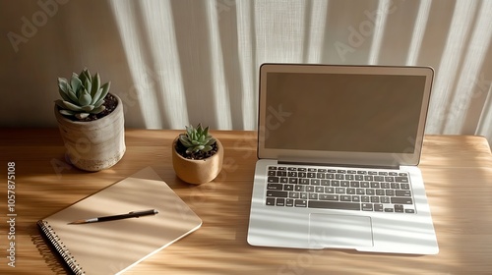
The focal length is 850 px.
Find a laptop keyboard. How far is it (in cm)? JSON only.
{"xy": [338, 189], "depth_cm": 153.9}
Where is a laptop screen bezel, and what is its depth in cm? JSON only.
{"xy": [343, 155], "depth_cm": 158.0}
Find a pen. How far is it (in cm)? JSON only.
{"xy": [117, 217], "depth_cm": 149.0}
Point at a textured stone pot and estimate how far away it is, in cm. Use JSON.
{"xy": [94, 139], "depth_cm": 154.2}
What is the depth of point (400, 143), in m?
1.564
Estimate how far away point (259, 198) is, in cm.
153.1
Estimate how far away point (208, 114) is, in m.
1.730
